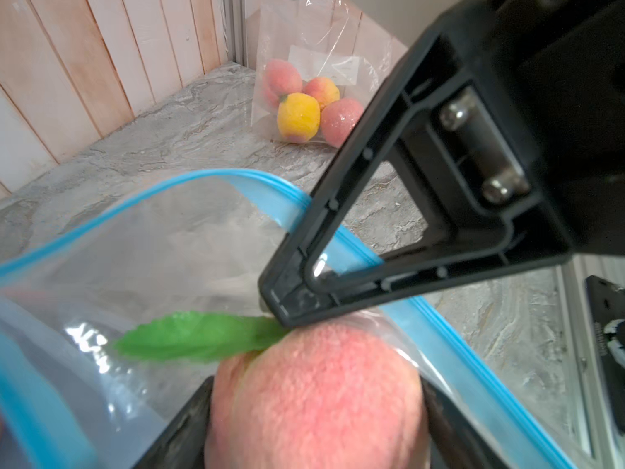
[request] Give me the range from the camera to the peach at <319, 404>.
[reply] about 6.5 cm
